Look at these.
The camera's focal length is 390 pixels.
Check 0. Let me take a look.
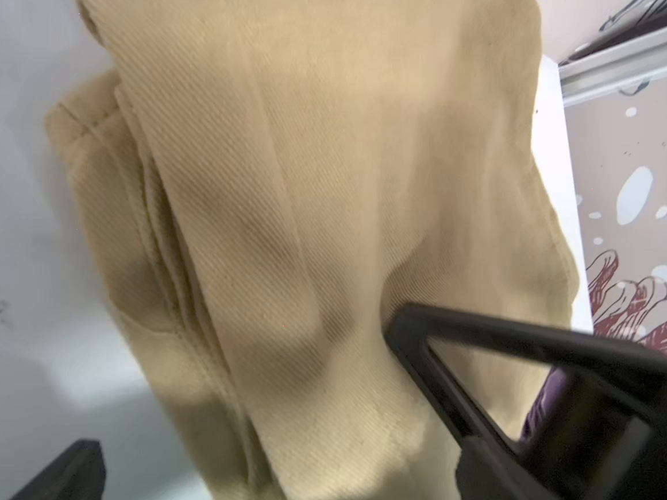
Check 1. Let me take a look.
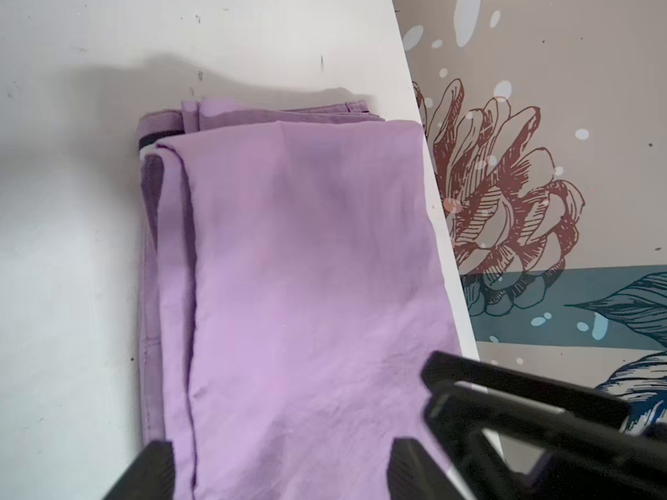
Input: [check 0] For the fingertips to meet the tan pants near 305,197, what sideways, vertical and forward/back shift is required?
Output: For the jaws to reach the tan pants near 305,197, they need to travel 0.2 inches right, 1.9 inches up and 1.6 inches forward.
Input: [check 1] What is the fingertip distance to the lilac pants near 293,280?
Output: The distance from the fingertips to the lilac pants near 293,280 is 4.5 inches.
